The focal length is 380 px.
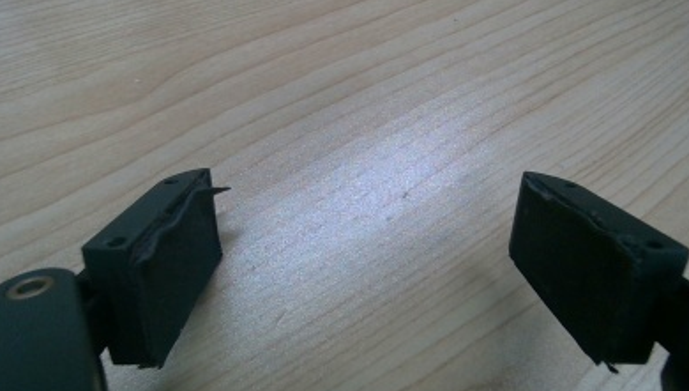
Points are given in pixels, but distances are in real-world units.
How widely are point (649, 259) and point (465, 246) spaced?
55mm

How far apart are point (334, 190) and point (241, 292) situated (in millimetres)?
40

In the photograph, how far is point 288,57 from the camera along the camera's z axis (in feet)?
0.448

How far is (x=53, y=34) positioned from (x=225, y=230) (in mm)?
94

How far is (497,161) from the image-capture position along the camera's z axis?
0.129 meters

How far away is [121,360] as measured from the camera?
0.216 feet

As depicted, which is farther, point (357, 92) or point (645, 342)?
point (357, 92)

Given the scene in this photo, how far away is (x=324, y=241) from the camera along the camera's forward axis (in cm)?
10.9

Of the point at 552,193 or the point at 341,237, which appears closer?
the point at 552,193

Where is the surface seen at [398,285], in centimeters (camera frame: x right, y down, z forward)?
(1.5, 2.5, 10.7)

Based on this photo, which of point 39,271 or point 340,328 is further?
point 340,328

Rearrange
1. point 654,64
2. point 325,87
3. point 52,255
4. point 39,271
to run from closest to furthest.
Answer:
point 39,271 < point 52,255 < point 325,87 < point 654,64

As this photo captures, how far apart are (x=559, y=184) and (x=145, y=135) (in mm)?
113

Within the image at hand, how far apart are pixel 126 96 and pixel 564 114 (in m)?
0.153

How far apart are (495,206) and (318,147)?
59 millimetres

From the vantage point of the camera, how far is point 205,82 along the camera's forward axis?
0.127m

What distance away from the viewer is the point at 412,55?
0.145 metres

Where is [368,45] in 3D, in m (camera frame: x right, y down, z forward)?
(0.009, -0.056, 0.145)

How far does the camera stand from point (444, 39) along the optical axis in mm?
151

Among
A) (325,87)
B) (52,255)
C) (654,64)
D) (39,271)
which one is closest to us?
(39,271)

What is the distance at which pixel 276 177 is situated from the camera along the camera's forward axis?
116 mm

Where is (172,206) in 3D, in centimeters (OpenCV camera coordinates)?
(-3.3, 0.2, 7.3)

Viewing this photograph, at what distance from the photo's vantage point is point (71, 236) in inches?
3.95
